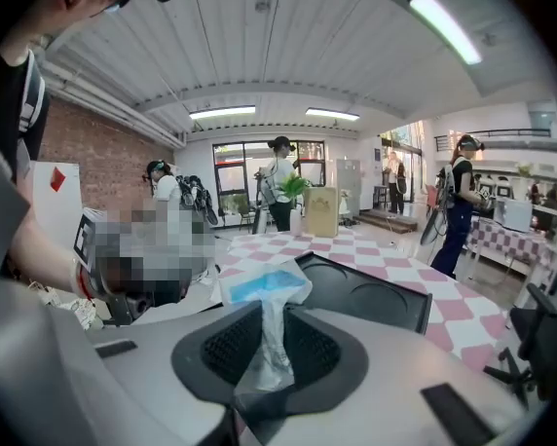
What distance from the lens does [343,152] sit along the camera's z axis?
4.265 meters

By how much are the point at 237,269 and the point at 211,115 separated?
2.998 m

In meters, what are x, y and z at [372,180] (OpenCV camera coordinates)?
(3.288, -1.488, 4.600)

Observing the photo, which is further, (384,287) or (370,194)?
(370,194)

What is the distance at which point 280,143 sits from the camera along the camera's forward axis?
1.476m

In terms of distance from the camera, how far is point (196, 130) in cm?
334.5

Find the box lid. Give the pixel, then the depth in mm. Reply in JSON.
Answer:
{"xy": [378, 294], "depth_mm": 184}

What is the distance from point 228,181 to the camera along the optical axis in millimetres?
4317

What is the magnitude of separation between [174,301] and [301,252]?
420 millimetres

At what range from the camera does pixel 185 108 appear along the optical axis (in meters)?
2.249

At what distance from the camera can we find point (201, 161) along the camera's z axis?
12.562ft

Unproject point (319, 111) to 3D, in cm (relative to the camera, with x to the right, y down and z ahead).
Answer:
(81.0, -213.2, 239.6)

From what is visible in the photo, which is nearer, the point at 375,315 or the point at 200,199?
the point at 375,315

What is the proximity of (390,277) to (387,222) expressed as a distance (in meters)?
3.881

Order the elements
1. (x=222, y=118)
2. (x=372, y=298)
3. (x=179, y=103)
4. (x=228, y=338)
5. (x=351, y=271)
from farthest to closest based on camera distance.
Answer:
(x=222, y=118) > (x=179, y=103) > (x=351, y=271) > (x=372, y=298) > (x=228, y=338)

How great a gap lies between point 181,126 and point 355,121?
4595mm

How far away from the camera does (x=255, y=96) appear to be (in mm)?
2350

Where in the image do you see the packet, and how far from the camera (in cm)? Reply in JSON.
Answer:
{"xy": [263, 286], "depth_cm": 10.8}

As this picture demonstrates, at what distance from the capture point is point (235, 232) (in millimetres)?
3918
